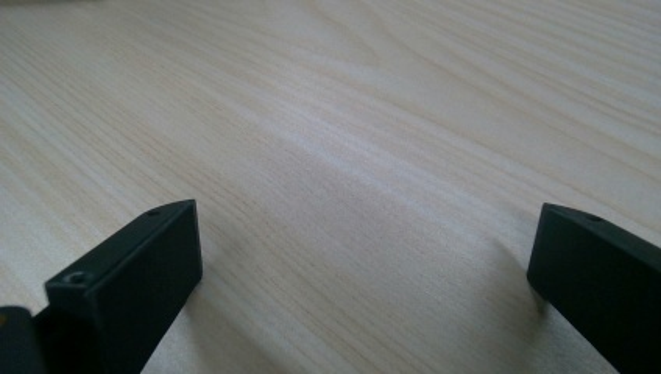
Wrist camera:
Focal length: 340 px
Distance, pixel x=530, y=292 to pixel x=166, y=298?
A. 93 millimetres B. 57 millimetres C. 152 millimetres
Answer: A
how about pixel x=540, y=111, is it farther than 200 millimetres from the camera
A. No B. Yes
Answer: A
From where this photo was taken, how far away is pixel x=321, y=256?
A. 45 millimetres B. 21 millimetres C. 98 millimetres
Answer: C
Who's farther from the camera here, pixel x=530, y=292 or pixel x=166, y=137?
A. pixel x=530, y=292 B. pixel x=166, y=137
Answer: B
